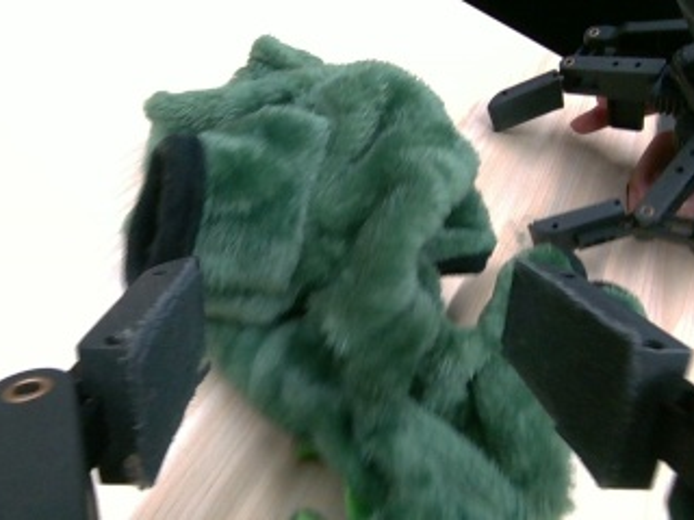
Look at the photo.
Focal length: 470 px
In the comparison between the surface at x=582, y=471 and the surface at x=343, y=232, the closer to the camera is the surface at x=343, y=232.
Between the surface at x=686, y=235 and the surface at x=181, y=159, the nearer to the camera turns out to be the surface at x=181, y=159.
The surface at x=430, y=479 is at a depth of 13.4 cm.
Comparing the surface at x=68, y=57 with the surface at x=456, y=406, the object at greater depth is the surface at x=68, y=57.
